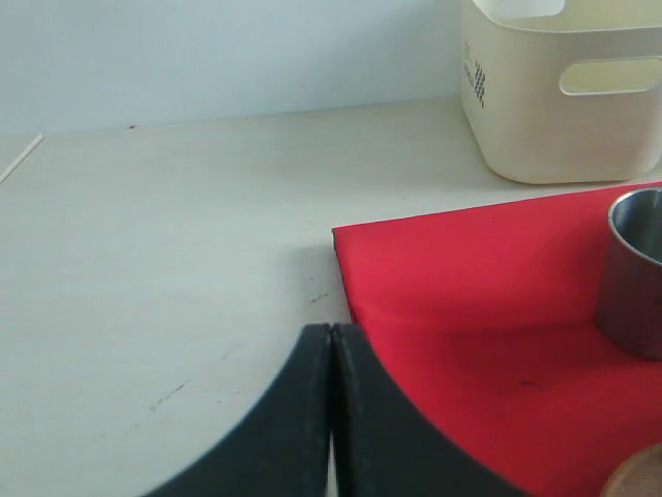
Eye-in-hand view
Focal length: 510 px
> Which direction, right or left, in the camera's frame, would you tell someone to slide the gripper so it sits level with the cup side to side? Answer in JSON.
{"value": "right"}
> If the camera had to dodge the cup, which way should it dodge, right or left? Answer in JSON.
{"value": "left"}
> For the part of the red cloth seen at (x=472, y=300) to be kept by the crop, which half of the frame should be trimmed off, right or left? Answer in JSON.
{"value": "left"}
